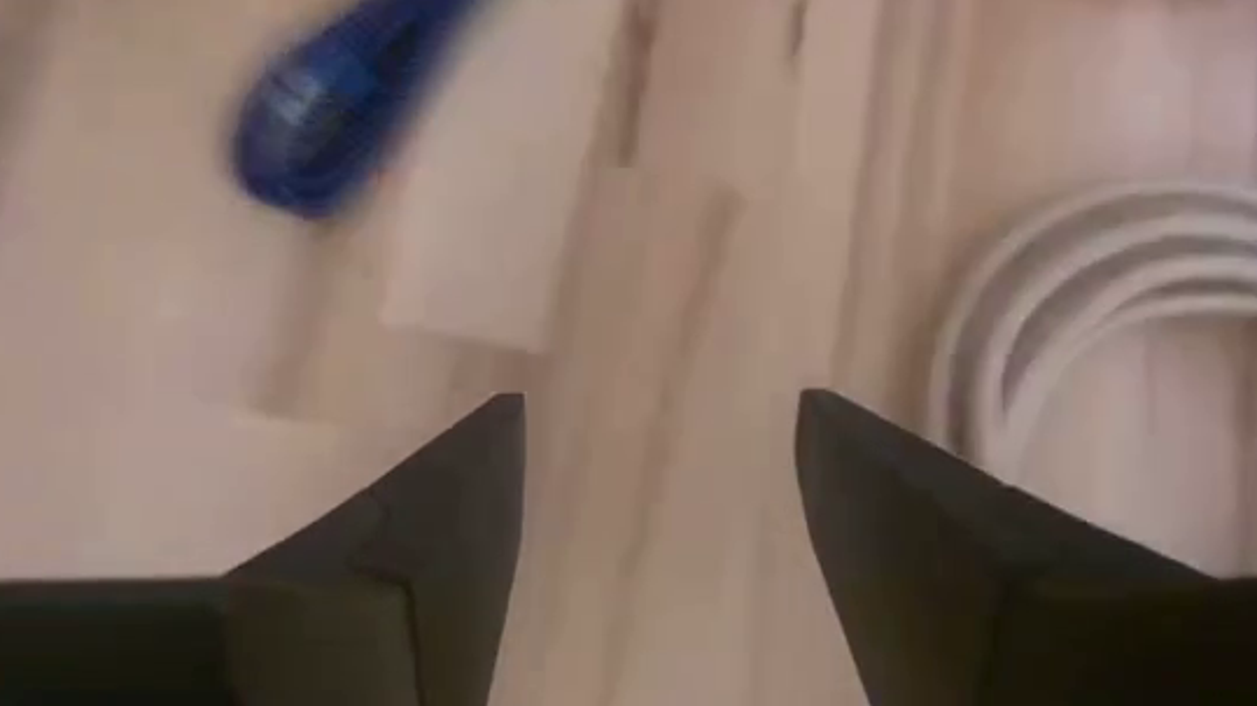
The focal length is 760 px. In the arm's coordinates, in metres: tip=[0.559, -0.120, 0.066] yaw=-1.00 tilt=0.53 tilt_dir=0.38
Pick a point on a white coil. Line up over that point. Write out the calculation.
White coil: at (1115, 313)
Where the gripper would land: (607, 420)
Offset right in the picture ≈ 0.132 m
Offset up in the picture ≈ 0.028 m
Picture right, in the arm's axes = (cos(yaw), sin(yaw)) = (cos(-1.00), sin(-1.00)) = (0.540, -0.841)
Picture up, in the arm's axes = (-sin(yaw), cos(yaw)) = (0.841, 0.540)
Move = offset right × picture right + offset up × picture up = 0.132 × (0.540, -0.841) + 0.028 × (0.841, 0.540) = (0.095, -0.096) m
New position = tip + move = (0.559, -0.120) + (0.095, -0.096) = (0.654, -0.216) m
Length of the move = √(0.095² + (-0.096)²) = 0.135 m
Lined up before moving (within 0.02 m)? 0.135 ≥ 0.02, so no
